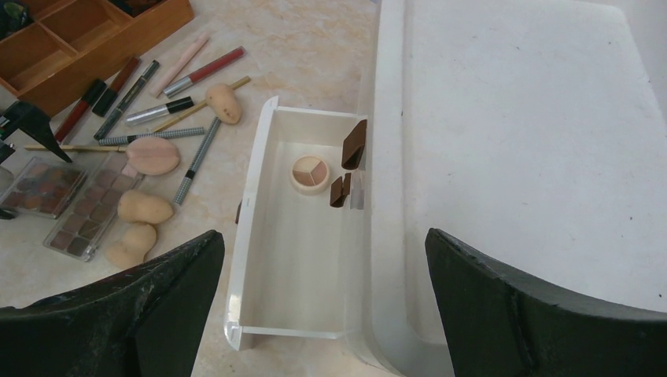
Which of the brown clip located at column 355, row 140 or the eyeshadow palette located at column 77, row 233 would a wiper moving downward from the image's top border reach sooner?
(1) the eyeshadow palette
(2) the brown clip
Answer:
(2)
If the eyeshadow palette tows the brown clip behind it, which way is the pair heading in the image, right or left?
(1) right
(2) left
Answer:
(2)
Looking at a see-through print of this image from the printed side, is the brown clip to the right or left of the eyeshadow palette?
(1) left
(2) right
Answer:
(2)
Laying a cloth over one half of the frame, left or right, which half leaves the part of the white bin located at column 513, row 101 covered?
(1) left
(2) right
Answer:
(2)
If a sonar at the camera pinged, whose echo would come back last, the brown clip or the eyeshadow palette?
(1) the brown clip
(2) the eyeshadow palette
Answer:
(2)
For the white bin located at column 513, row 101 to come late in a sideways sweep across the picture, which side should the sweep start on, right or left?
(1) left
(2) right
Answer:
(1)
